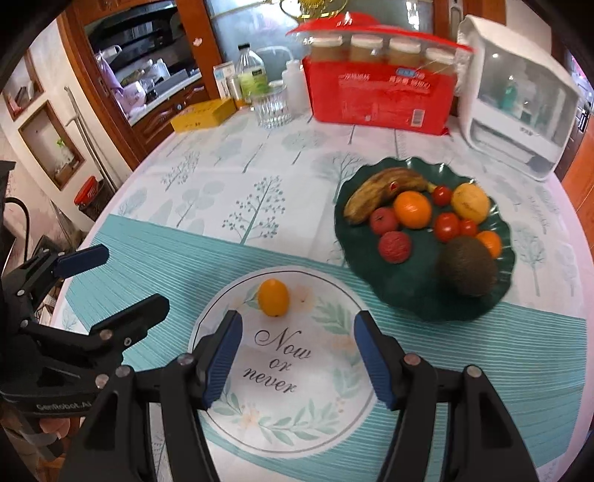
- farther object (the surface at column 467, row 331 | the surface at column 423, row 154): The surface at column 423, row 154.
- proximity winner the surface at column 230, row 202 vs the surface at column 415, row 299: The surface at column 415, row 299.
- the surface at column 143, row 133 minus the surface at column 191, row 406 depth: 95 cm.
- lens-to-surface at column 291, row 319 distance: 22 cm.
- est. distance the surface at column 191, row 406 to the surface at column 467, row 331: 25 cm.
